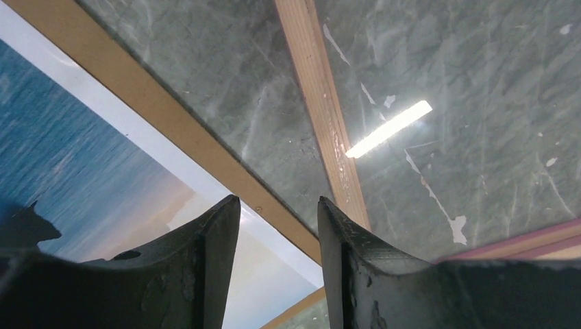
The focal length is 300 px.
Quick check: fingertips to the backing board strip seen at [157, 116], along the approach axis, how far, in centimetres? About 5.2 cm along the axis.
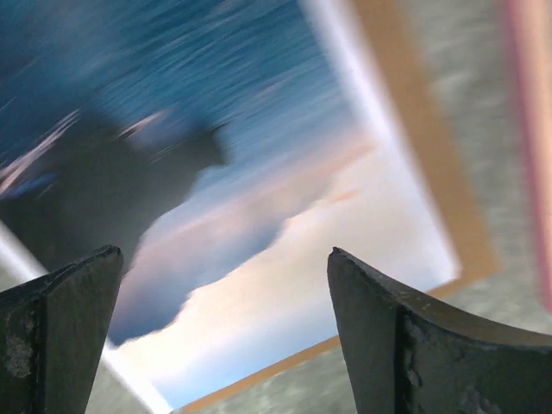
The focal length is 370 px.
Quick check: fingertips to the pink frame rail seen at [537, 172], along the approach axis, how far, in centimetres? About 11.5 cm along the axis.
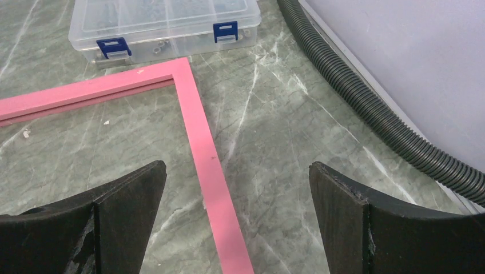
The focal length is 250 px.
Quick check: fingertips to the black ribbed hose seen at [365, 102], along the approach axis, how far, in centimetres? About 9.7 cm along the axis.
